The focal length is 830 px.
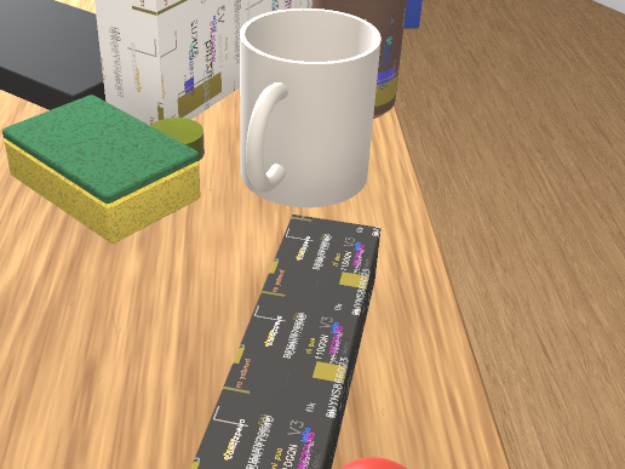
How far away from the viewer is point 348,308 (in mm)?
383

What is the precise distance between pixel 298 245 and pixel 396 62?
226mm

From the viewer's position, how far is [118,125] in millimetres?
518

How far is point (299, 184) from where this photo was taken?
0.505 meters

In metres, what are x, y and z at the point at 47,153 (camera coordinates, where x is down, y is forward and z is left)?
(-0.048, 0.488, 0.156)

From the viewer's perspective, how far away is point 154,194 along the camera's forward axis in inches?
18.95

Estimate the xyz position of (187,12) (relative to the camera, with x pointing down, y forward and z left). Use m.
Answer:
(-0.147, 0.552, 0.083)

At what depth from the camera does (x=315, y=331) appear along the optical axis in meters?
0.369

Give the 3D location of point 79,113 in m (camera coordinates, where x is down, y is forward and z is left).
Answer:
(-0.077, 0.529, 0.149)

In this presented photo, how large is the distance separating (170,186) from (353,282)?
14.7 cm

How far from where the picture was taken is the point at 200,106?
603mm

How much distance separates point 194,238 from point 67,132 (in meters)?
0.107

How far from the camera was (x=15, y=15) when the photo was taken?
0.691 metres

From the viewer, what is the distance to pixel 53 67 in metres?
0.613

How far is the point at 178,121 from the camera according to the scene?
561 mm

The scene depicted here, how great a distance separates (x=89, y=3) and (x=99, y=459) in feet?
1.766

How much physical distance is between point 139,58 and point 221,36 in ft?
0.236
